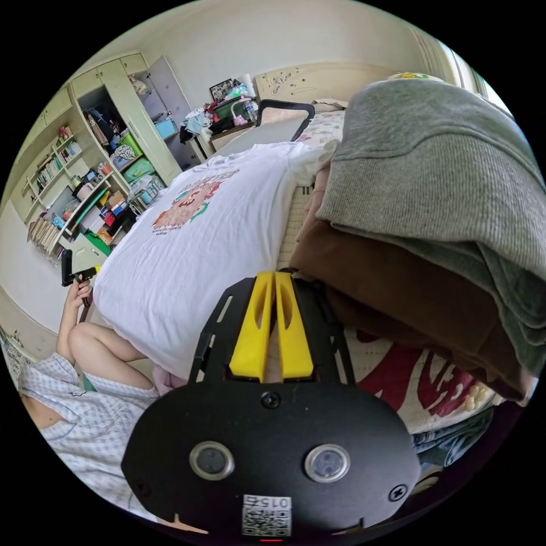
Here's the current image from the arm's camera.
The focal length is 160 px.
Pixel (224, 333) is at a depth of 3 inches.
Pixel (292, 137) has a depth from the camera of 20 inches.
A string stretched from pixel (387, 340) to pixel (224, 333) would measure 5 inches.
